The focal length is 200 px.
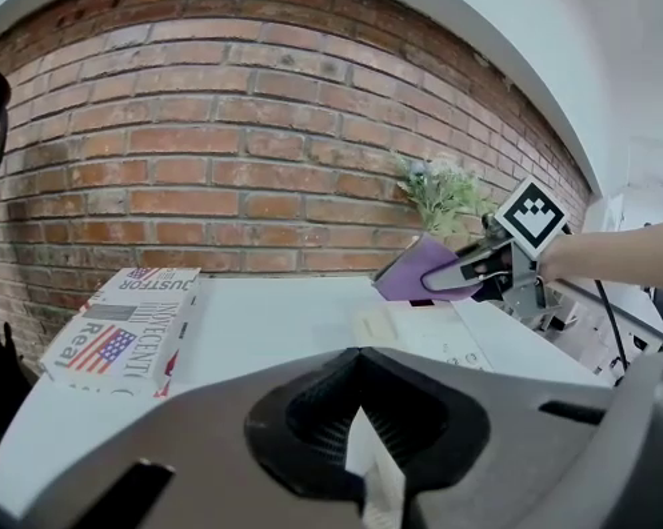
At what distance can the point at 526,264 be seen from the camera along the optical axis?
15.7 cm

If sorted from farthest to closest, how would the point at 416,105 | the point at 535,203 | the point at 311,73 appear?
the point at 416,105 → the point at 311,73 → the point at 535,203

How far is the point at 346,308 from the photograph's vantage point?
366 mm

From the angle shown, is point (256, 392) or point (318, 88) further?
point (318, 88)

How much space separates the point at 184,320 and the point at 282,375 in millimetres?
277

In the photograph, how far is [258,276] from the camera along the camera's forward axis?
438mm

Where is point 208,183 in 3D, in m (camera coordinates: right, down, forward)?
(-0.236, -0.150, 0.340)

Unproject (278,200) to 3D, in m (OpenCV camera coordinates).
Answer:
(-0.108, -0.126, 0.388)

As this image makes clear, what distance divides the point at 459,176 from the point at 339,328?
1.252ft

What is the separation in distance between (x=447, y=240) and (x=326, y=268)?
15.01 inches

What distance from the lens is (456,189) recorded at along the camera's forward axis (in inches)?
13.83

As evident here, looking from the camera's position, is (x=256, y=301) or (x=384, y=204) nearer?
(x=256, y=301)

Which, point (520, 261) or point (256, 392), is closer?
point (256, 392)

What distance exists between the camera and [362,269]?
502mm

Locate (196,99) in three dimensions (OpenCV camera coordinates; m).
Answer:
(-0.259, -0.296, 0.271)

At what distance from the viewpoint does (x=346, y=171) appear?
0.40 metres

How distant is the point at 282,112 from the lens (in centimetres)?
32.2

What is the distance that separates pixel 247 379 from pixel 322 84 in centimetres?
46.7

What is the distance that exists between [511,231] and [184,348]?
41.4 cm

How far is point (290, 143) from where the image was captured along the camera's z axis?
349 millimetres

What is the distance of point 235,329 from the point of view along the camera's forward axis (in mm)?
284

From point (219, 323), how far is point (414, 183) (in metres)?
0.46

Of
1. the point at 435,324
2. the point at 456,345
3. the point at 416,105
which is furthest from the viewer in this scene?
the point at 416,105
